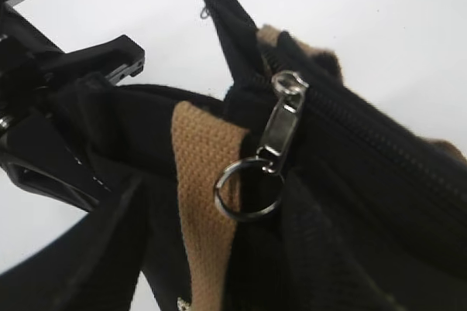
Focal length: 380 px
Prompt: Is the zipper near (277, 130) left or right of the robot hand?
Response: right

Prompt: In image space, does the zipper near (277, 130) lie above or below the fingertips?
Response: above

